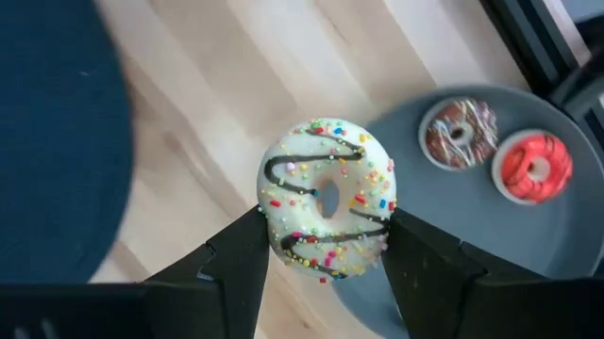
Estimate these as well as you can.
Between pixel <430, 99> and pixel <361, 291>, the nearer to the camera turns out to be pixel <430, 99>.
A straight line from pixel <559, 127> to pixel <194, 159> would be 249 mm long.
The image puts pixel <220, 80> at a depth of 218 mm.
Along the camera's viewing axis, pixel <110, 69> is 216 mm out.
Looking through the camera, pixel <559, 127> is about 197 mm away.
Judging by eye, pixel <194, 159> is 228 mm from the camera.
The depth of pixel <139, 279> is 245 mm.
